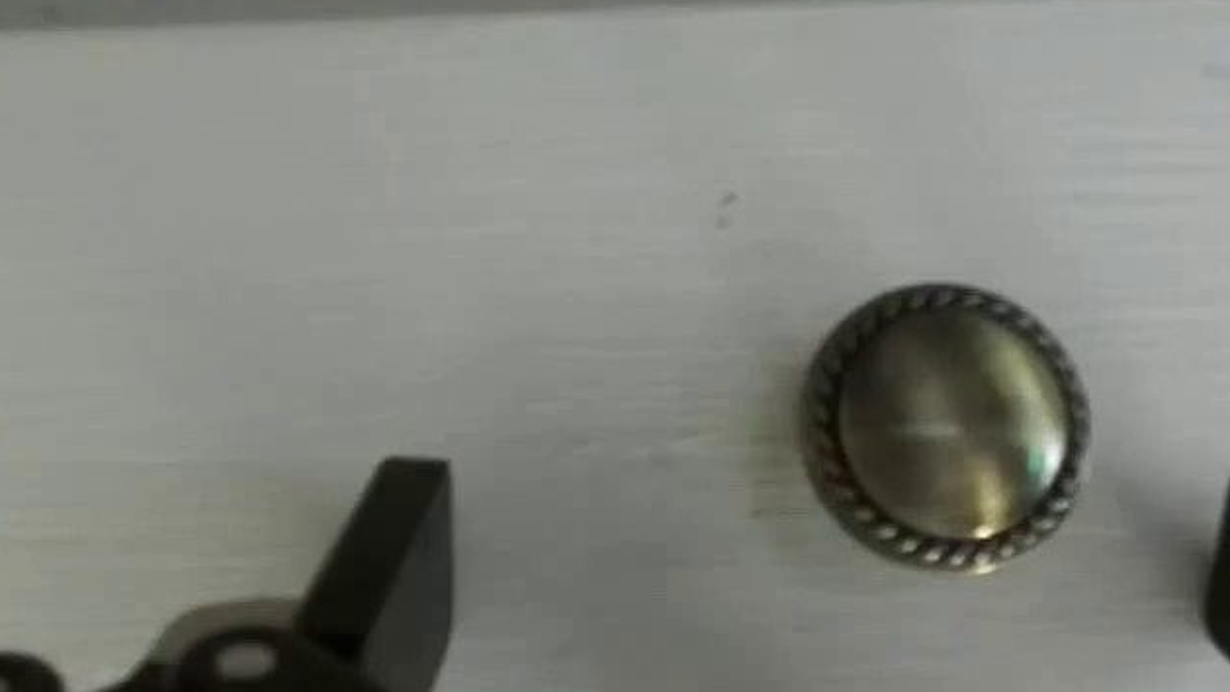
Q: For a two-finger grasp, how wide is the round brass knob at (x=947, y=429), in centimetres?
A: 3.1
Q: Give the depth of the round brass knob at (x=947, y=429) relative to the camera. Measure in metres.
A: 0.152
